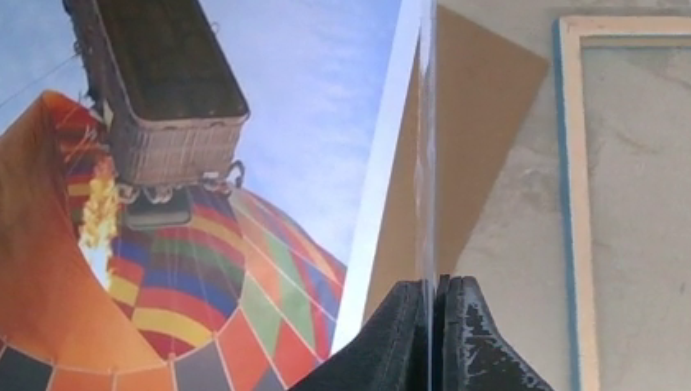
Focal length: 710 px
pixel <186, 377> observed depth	50 cm
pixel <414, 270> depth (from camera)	50 cm
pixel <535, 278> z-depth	49 cm
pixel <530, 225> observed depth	50 cm
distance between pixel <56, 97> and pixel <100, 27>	6 cm
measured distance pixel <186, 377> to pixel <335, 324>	10 cm
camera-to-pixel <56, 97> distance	51 cm
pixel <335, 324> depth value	50 cm
